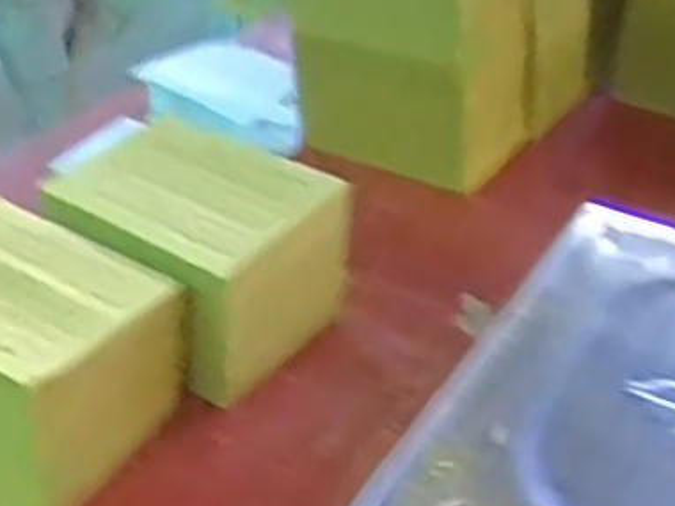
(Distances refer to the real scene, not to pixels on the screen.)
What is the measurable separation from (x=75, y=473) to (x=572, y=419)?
260mm

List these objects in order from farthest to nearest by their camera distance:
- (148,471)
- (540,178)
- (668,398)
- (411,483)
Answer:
(540,178)
(148,471)
(668,398)
(411,483)

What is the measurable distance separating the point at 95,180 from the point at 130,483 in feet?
0.615

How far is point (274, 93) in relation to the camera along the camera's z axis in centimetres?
86.0

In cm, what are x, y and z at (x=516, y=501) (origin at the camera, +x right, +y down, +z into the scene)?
(7.3, 10.3, 42.4)

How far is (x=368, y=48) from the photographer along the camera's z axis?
0.793 m

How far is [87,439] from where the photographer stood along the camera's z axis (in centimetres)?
52.5

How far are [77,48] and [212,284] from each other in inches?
71.31

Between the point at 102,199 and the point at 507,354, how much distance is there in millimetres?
263

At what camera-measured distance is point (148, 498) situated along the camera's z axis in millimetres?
546

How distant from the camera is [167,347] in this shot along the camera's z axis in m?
0.563

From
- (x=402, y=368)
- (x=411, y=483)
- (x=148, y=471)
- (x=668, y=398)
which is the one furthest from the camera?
(x=402, y=368)

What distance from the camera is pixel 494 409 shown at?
1.521 feet

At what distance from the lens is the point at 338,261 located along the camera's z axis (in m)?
0.616

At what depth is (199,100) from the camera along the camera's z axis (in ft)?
2.908

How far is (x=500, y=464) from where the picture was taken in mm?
439

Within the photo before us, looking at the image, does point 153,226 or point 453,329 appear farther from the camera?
point 453,329

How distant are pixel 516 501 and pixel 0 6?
6.602 ft

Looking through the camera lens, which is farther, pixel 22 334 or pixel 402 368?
pixel 402 368

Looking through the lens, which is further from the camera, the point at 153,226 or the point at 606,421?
the point at 153,226

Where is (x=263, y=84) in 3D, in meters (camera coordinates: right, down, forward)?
(-0.065, -0.148, 0.875)

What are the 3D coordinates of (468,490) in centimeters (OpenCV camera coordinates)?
(5.4, 9.9, 42.4)

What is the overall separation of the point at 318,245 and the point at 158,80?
37.6 centimetres
